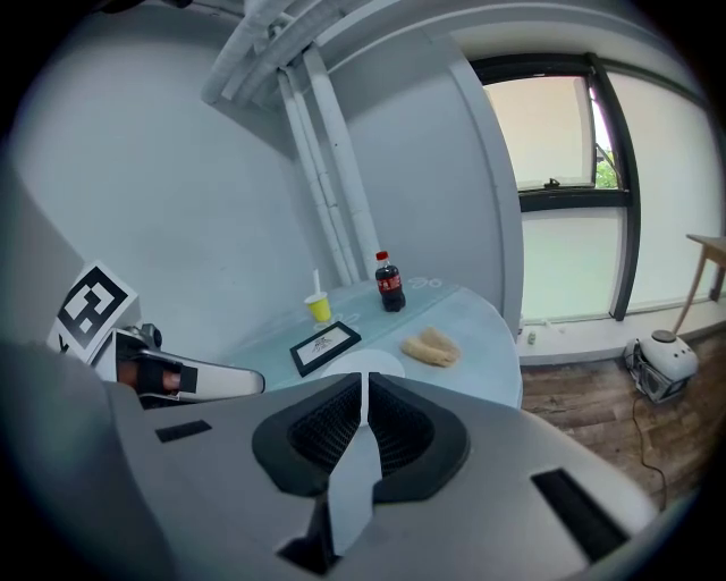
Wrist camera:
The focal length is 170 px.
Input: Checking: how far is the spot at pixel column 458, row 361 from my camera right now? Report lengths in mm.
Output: 245 millimetres
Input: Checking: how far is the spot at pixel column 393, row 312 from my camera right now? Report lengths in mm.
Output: 454 millimetres
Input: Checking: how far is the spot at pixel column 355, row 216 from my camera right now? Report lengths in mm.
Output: 690 millimetres
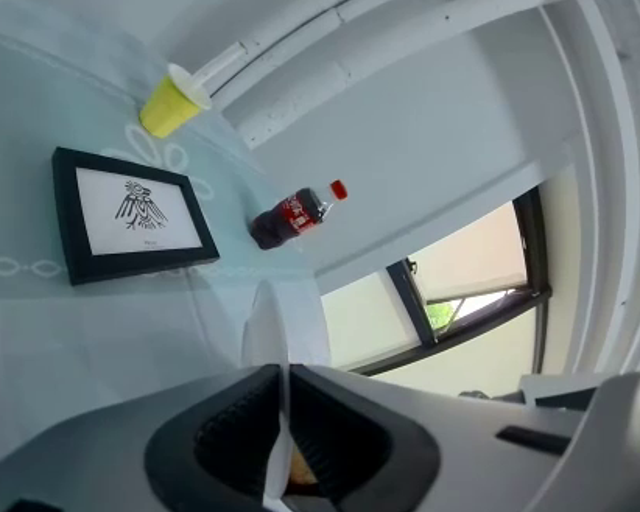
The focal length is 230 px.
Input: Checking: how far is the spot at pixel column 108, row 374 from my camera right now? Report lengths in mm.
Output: 103 millimetres
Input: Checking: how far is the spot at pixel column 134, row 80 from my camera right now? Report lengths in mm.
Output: 231 millimetres
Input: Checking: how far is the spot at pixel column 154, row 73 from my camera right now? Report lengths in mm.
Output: 285 millimetres
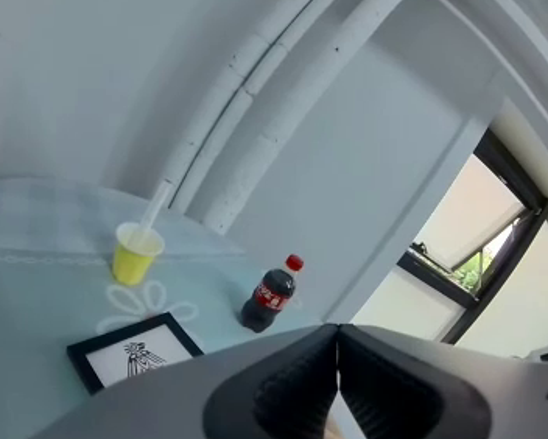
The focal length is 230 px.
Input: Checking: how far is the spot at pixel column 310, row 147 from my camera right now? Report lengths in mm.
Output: 794 millimetres
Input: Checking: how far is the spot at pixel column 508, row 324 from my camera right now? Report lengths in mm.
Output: 1195 millimetres
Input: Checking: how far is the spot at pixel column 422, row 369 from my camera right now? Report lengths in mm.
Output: 57 millimetres
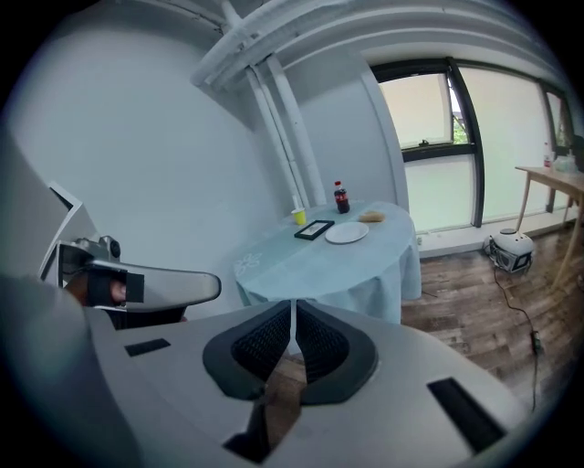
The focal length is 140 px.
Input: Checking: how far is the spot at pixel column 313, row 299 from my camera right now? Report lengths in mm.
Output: 279 millimetres
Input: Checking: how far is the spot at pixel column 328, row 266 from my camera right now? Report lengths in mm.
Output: 352 millimetres
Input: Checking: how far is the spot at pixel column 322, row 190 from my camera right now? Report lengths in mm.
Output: 966 millimetres
